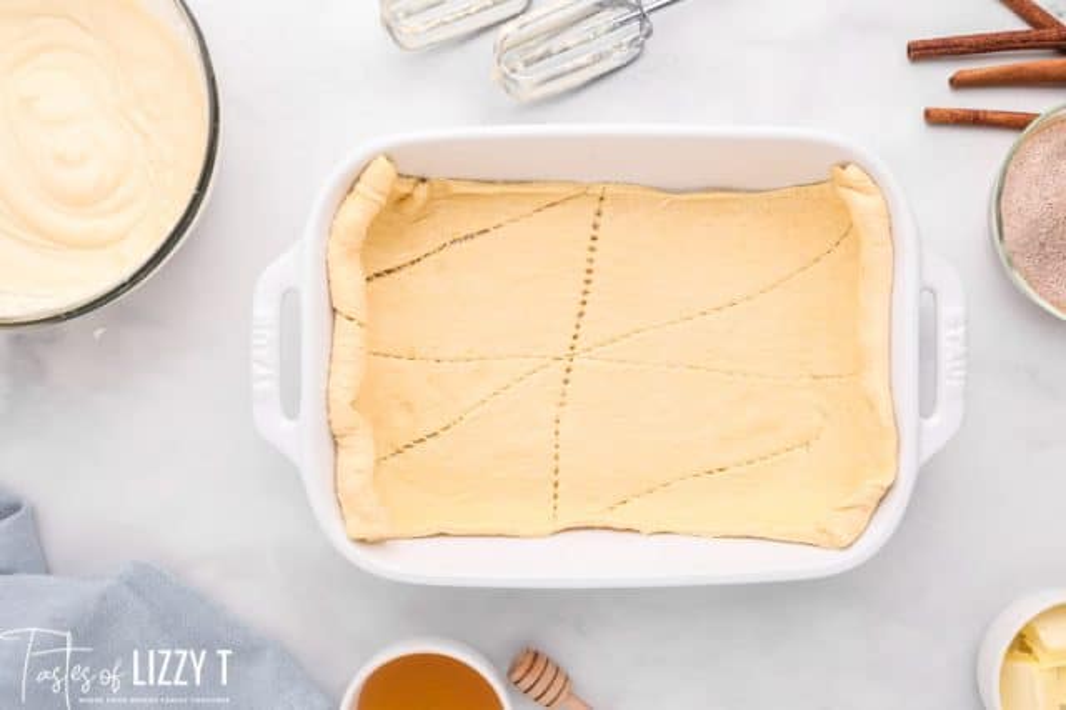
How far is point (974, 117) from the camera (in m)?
0.895
